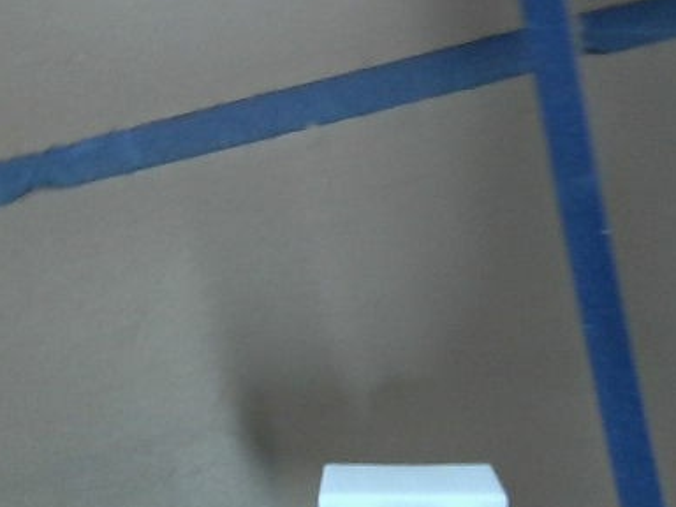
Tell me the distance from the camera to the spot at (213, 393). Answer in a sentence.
The distance from the camera to the spot at (213, 393) is 7.6 inches.
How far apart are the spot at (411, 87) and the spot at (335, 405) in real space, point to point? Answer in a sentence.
The actual distance between the spot at (411, 87) and the spot at (335, 405) is close to 3.0 inches.
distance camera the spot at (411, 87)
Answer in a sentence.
The photo places the spot at (411, 87) at a depth of 7.5 inches.
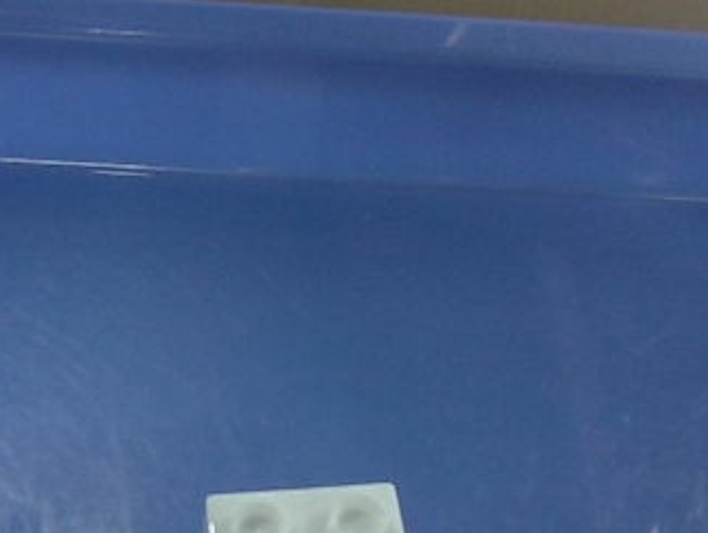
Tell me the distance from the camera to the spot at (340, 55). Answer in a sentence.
The distance from the camera to the spot at (340, 55) is 8.7 inches.
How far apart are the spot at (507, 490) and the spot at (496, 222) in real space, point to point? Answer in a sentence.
The actual distance between the spot at (507, 490) and the spot at (496, 222) is close to 2.6 inches.
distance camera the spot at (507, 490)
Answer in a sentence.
The photo places the spot at (507, 490) at a depth of 7.7 inches.
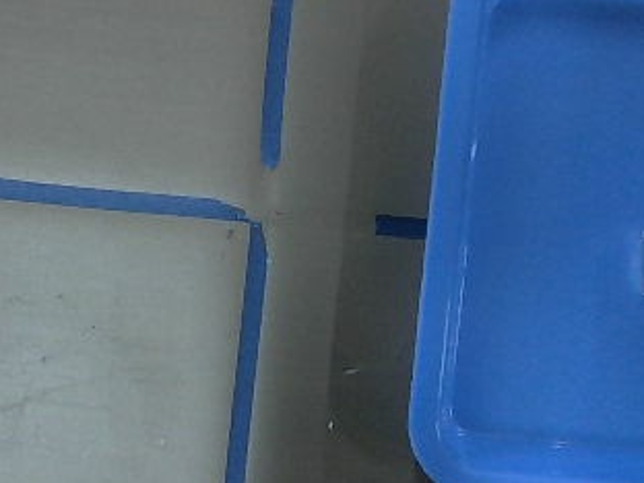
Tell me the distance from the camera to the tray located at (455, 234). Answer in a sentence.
The distance from the camera to the tray located at (455, 234) is 17.6 inches.
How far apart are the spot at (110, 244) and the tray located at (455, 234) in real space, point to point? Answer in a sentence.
The actual distance between the spot at (110, 244) and the tray located at (455, 234) is close to 6.6 inches.
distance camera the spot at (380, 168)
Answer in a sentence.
The photo places the spot at (380, 168) at a depth of 18.7 inches.
